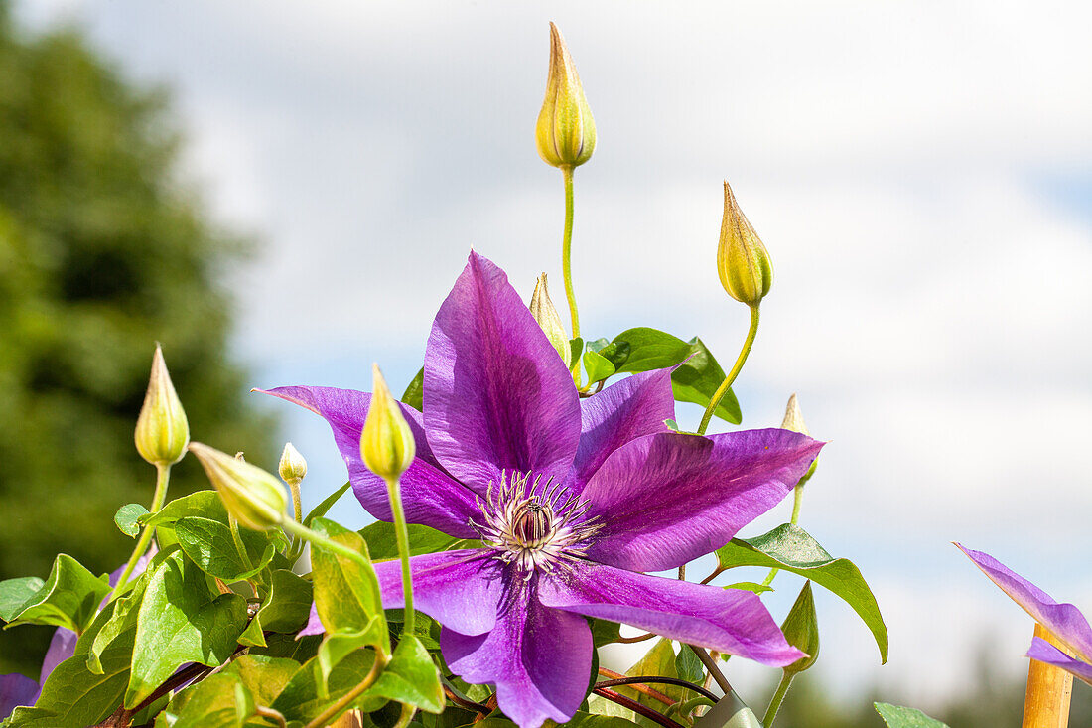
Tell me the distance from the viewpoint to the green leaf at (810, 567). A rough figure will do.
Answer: 337 millimetres
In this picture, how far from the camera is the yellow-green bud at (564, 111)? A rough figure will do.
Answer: 404 millimetres
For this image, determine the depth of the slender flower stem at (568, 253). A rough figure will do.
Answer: 417 millimetres
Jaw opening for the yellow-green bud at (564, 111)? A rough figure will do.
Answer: 14 millimetres
